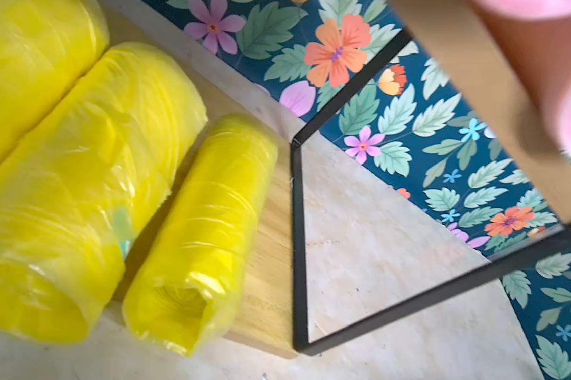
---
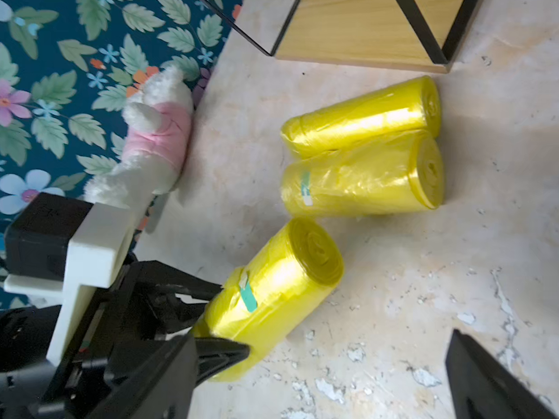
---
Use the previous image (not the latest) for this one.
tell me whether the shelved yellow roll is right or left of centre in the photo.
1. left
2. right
1.
